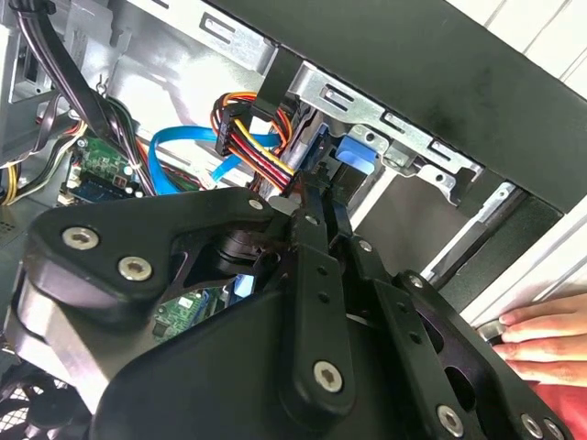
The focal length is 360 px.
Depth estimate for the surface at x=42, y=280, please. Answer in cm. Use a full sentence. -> The surface at x=42, y=280 has a depth from the camera of 6.7 cm.
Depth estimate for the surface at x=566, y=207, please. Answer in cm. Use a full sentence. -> The surface at x=566, y=207 has a depth from the camera of 14.4 cm.
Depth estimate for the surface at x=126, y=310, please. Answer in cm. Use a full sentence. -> The surface at x=126, y=310 has a depth from the camera of 6.7 cm.
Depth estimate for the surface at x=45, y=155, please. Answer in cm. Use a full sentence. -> The surface at x=45, y=155 has a depth from the camera of 31.9 cm.
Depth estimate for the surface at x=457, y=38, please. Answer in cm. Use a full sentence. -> The surface at x=457, y=38 has a depth from the camera of 11.7 cm.
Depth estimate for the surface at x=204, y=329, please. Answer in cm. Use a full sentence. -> The surface at x=204, y=329 has a depth from the camera of 7.2 cm.
